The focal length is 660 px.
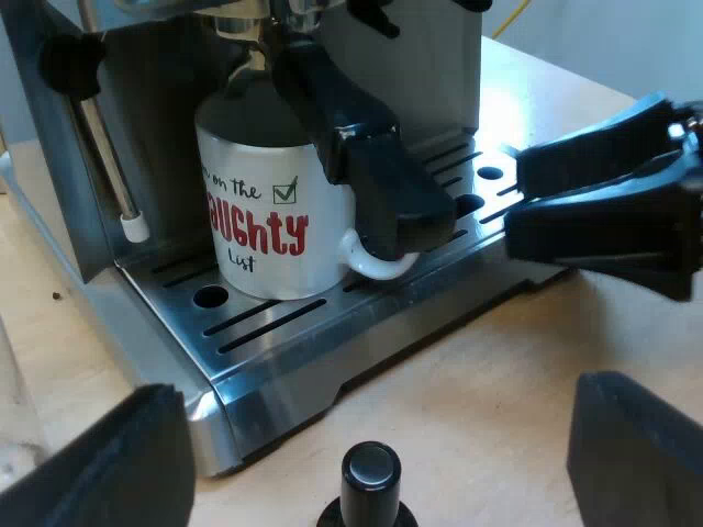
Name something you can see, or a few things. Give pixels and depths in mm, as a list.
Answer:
- tamper (370, 483): 264 mm

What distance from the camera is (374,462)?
0.27m

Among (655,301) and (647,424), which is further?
(655,301)

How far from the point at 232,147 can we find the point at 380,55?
6.57 inches

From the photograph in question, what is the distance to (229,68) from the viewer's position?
1.081 feet

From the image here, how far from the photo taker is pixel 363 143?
0.723 feet

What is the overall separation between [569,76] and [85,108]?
1.885 feet

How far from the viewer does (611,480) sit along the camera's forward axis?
103 millimetres

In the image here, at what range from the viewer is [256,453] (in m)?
0.35

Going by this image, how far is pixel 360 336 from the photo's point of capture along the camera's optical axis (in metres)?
0.35

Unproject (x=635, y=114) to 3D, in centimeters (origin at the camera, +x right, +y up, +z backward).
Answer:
(12.7, 7.7, -31.1)

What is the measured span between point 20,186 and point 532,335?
1.137ft

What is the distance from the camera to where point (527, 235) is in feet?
0.96

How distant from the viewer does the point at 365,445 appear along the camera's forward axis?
27.6 centimetres

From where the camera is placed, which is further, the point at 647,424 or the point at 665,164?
the point at 665,164

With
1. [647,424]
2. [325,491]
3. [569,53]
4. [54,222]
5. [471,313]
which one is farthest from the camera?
[569,53]

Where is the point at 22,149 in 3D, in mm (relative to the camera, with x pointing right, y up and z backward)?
(-191, 74, -381)
